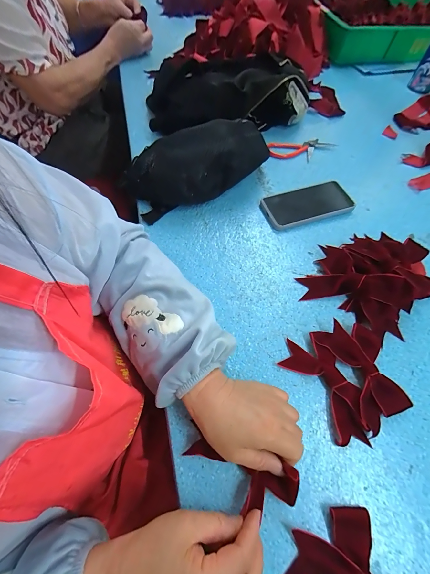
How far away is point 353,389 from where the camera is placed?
0.295m

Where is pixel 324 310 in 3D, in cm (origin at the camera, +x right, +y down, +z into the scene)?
(16.3, 3.7, 36.7)

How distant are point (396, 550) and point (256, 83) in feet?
2.445

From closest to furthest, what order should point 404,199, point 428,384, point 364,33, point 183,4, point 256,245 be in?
point 428,384
point 256,245
point 404,199
point 364,33
point 183,4

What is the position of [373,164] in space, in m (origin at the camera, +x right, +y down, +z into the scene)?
(0.338, -0.256, 0.544)

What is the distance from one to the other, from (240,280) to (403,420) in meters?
0.279

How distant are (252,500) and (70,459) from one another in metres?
0.175

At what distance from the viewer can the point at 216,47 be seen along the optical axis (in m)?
0.675

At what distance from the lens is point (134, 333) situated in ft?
0.920

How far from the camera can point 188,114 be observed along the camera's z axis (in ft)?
1.753

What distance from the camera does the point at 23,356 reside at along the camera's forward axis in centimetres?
19.1

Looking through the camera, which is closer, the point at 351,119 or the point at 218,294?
the point at 218,294

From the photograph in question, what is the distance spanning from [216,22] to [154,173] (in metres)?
0.556

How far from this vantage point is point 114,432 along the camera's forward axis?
262 millimetres

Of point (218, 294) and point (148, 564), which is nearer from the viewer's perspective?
point (148, 564)

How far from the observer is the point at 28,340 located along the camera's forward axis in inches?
7.65

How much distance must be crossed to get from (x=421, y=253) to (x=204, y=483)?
17.52 inches

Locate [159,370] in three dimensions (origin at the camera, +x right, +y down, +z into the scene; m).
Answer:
(-0.058, 0.089, 0.261)

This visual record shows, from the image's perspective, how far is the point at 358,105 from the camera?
657mm

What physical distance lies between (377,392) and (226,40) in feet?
2.686

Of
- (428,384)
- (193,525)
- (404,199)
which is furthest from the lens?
(404,199)

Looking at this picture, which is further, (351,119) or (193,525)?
(351,119)

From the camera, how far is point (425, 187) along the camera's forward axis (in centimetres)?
51.5
